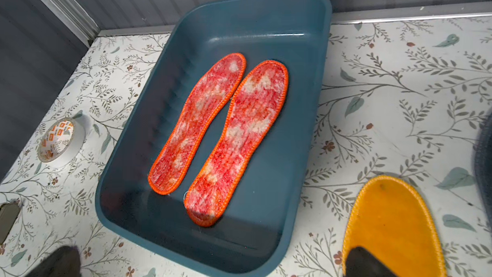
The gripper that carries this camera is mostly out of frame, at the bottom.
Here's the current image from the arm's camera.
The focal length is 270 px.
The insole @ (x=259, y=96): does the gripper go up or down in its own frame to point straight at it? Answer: down
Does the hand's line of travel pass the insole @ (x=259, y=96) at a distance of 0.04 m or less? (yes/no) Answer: no
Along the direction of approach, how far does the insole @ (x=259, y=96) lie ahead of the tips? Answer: 0.295 m
